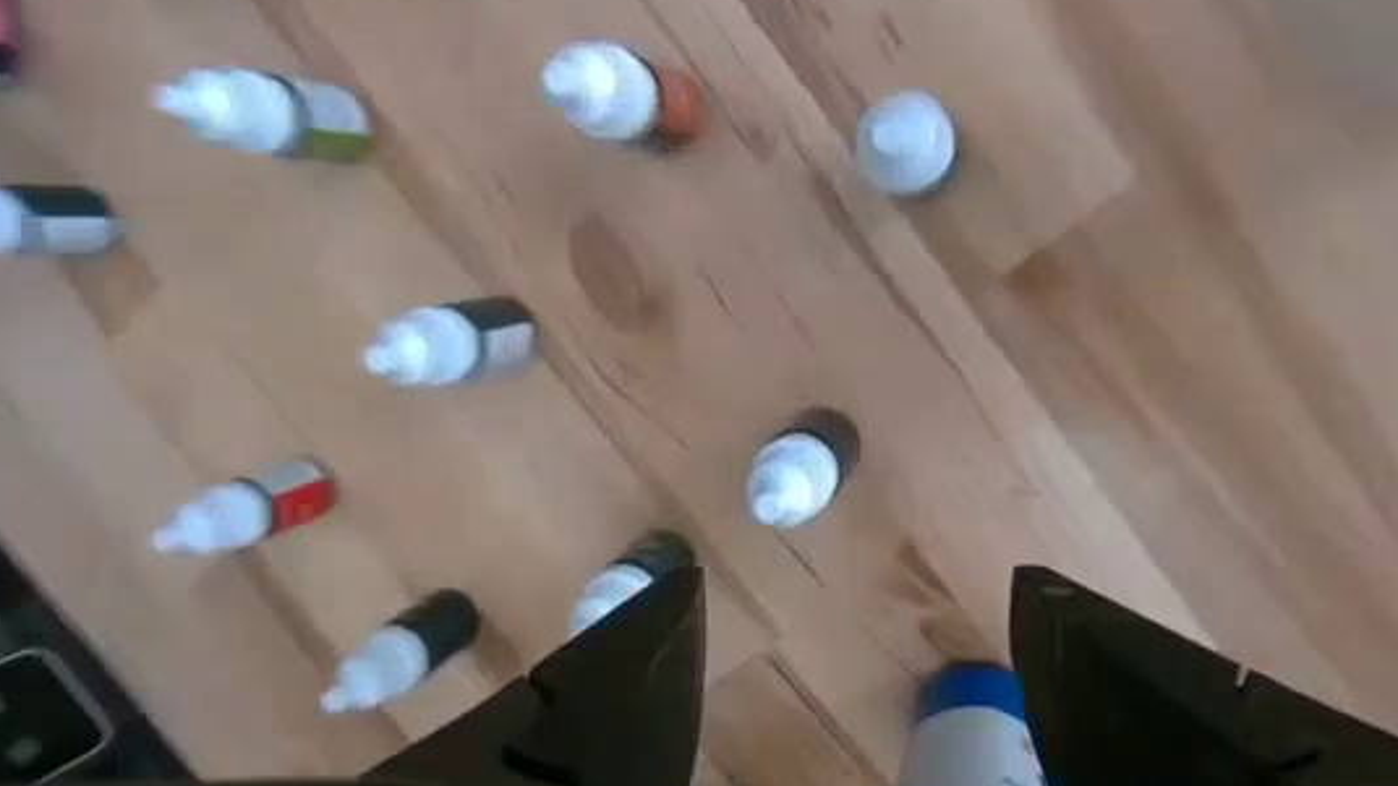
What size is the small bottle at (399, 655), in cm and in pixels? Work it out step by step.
Actual size ≈ 4.9 cm
Endpoints: (324, 711), (471, 602)
Apparent size = √((471 - 324)² + (711 - 602)²) = 183 px
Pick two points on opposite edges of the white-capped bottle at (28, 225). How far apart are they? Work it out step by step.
Actual size ≈ 1.9 cm
Endpoints: (28, 186), (28, 254)
Apparent size = 254 - 186 = 68 px
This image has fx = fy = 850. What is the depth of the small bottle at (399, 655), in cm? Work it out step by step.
Depth = focal length · actual size / apparent size = 850 · 4.9 / 183 = 22.8 cm
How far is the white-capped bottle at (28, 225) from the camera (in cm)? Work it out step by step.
Depth = focal length · actual size / apparent size = 850 · 1.9 / 68 = 23.8 cm
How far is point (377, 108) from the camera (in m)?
0.216
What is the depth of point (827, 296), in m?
0.198
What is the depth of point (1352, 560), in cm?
18.1
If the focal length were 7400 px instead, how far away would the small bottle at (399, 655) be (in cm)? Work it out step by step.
Depth = focal length · actual size / apparent size = 7400 · 4.9 / 183 = 198.1 cm
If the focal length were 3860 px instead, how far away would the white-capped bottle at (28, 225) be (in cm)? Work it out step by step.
Depth = focal length · actual size / apparent size = 3860 · 1.9 / 68 = 107.9 cm
